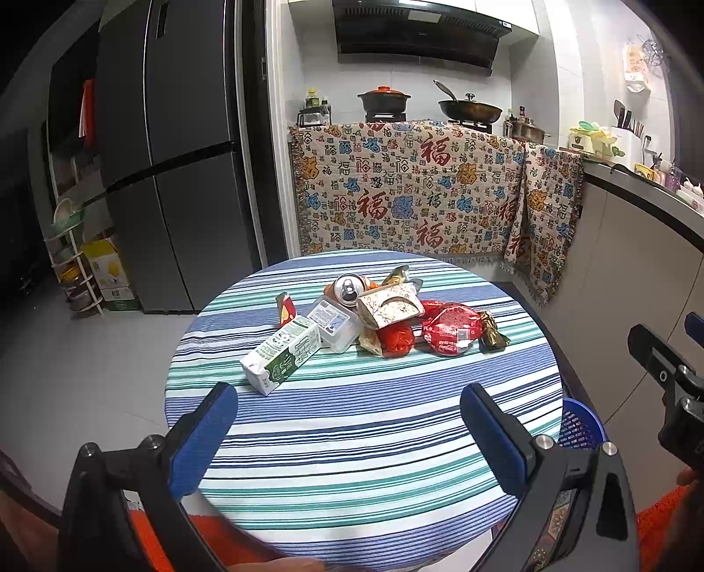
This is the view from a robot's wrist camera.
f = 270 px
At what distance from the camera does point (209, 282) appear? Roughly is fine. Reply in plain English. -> It's about 1272 mm away.
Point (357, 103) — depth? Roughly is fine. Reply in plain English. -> 1361 mm.
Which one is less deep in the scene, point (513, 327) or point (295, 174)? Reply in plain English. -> Looks like point (513, 327).
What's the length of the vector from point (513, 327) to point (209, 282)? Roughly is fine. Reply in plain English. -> They're about 1336 mm apart.
